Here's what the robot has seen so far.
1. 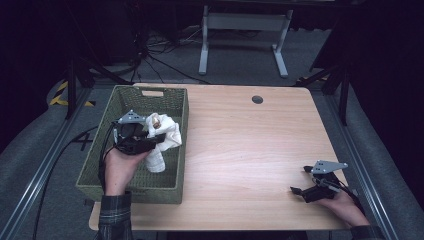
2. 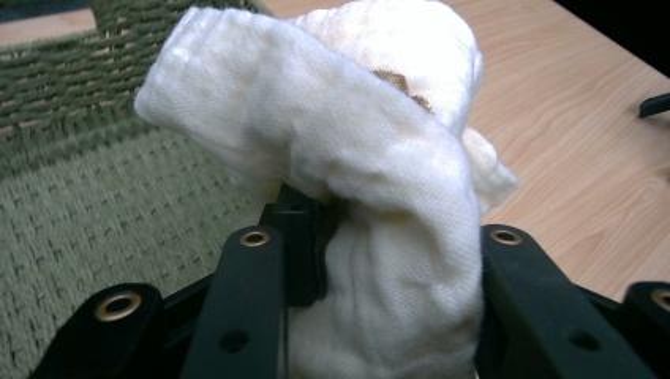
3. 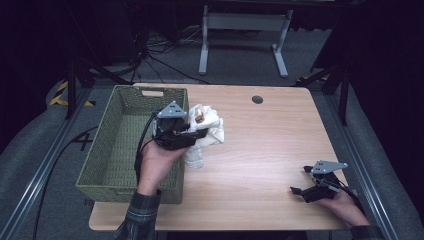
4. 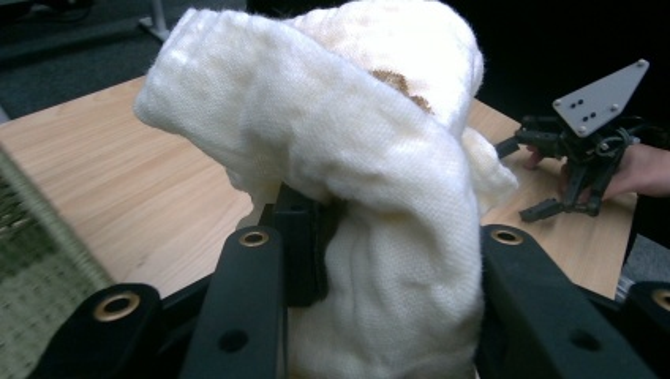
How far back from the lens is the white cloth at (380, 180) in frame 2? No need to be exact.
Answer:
7 cm.
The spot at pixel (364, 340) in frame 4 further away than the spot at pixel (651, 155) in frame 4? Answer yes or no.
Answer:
No.
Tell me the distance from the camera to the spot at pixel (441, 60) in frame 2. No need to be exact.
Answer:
8 cm.
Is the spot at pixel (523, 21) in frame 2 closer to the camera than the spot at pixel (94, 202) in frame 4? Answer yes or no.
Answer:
No.
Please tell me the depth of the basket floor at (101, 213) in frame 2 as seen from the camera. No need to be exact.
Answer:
24 cm.
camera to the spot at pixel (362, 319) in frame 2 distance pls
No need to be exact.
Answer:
8 cm.
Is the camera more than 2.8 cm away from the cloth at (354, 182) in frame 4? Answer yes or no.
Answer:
Yes.
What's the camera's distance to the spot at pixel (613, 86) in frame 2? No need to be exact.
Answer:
45 cm.
